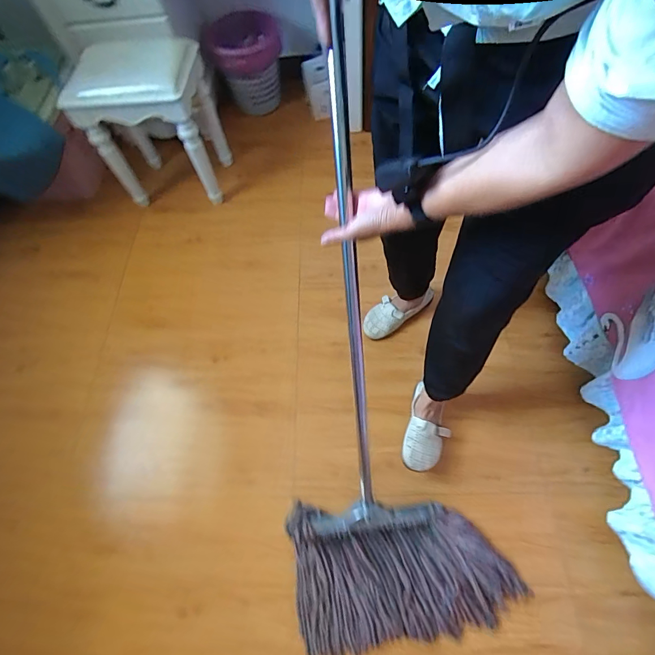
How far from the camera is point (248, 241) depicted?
4.421 feet

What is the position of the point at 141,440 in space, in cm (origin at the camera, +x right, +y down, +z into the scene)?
(-53.8, 32.6, 107.6)

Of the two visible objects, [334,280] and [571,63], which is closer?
[571,63]

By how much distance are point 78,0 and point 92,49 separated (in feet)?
0.408

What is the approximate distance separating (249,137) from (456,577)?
1.620 m

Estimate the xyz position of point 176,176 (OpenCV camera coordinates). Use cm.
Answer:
(-63.0, -62.8, 155.4)

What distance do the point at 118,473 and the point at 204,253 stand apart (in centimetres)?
73.8

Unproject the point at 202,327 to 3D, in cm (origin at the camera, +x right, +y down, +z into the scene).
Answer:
(-40.0, -0.1, 119.1)

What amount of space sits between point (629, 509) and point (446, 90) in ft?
2.855

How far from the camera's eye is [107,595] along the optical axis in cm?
89.4

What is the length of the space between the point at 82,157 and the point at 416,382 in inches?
53.64

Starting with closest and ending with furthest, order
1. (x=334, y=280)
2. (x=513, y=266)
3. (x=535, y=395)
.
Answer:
(x=513, y=266) < (x=535, y=395) < (x=334, y=280)

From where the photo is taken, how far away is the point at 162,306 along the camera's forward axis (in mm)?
1236

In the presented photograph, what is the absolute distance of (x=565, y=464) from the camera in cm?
92.5

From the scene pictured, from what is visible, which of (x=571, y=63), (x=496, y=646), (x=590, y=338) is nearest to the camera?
(x=571, y=63)

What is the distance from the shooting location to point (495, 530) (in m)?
0.886

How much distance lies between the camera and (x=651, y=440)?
0.677 m

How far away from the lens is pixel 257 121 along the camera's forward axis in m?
1.550

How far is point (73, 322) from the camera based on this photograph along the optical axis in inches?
50.28

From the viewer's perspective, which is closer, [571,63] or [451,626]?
[571,63]

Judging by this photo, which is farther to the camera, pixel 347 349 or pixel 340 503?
pixel 347 349

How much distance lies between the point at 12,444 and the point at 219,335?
0.692 meters

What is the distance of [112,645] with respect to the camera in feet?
2.734
